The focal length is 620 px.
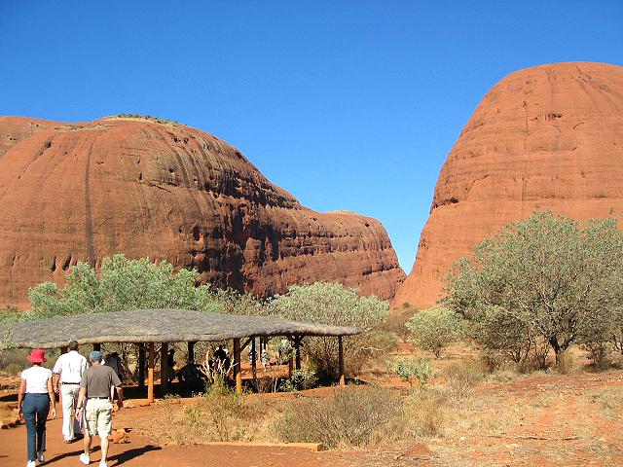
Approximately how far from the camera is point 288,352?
66.2ft

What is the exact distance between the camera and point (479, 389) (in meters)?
16.2

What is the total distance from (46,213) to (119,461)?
46.7 meters

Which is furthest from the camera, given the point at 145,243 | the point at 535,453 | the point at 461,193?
the point at 461,193

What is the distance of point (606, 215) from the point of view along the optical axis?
54656mm

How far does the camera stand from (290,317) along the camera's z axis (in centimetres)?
2478

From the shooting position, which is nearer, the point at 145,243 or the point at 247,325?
the point at 247,325

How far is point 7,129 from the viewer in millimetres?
79250

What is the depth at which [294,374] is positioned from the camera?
18.5 metres

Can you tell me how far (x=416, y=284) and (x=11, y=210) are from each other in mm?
38384

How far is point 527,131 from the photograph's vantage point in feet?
201

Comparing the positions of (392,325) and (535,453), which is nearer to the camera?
(535,453)

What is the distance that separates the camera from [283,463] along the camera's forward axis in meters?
8.17

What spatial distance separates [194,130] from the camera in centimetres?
6631

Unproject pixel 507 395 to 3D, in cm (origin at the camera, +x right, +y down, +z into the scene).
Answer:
(460, 380, 1445)

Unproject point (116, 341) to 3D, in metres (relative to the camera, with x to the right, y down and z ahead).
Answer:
(-4.89, 2.70, 15.44)

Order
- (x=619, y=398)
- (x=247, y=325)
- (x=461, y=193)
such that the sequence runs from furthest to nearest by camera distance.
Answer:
(x=461, y=193), (x=247, y=325), (x=619, y=398)

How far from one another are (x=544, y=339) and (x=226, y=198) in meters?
46.3

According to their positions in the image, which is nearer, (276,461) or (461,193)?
(276,461)

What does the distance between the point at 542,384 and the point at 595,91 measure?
53855 millimetres

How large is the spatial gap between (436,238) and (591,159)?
16.4 m

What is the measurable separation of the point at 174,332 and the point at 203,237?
41237mm

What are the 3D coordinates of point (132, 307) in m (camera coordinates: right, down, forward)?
(-6.81, 2.84, 23.47)
